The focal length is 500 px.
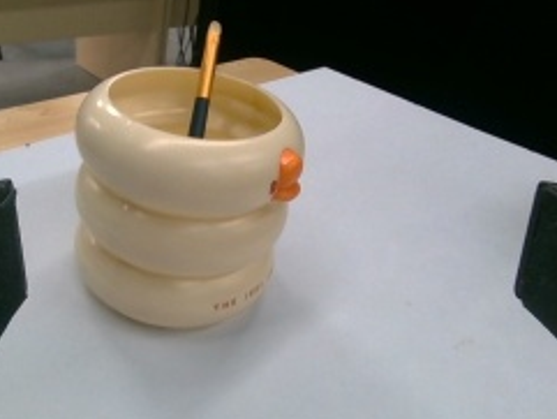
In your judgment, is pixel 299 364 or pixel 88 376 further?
pixel 299 364

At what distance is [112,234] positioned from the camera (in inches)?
8.24

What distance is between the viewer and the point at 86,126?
19.9cm

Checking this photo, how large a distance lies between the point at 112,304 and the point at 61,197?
10.7 centimetres

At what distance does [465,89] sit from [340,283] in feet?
3.120

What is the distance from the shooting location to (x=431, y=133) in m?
0.517

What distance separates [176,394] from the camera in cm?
21.3

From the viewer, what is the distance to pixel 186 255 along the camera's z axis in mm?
209

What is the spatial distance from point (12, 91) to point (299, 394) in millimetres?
2051

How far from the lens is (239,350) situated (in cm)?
24.0

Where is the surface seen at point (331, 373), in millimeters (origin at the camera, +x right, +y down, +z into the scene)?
(24, 77, 243)

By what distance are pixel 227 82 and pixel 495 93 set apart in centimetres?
97.4

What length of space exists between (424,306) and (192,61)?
1482 mm

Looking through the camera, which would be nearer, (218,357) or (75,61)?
(218,357)

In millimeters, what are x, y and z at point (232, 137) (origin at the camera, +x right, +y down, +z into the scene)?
(-25, -37, 260)

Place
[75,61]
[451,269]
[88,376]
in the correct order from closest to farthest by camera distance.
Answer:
[88,376] → [451,269] → [75,61]

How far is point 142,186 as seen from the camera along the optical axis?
19.1 cm

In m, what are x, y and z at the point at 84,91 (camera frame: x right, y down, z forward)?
(-0.819, -0.497, 2.018)

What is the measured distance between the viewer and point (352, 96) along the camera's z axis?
22.16 inches

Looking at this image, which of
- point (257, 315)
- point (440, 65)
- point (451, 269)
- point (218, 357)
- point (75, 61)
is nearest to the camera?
point (218, 357)

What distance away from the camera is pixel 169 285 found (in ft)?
0.722

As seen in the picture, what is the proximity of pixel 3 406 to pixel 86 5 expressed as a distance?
1.669 metres

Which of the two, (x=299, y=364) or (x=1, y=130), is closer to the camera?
(x=299, y=364)
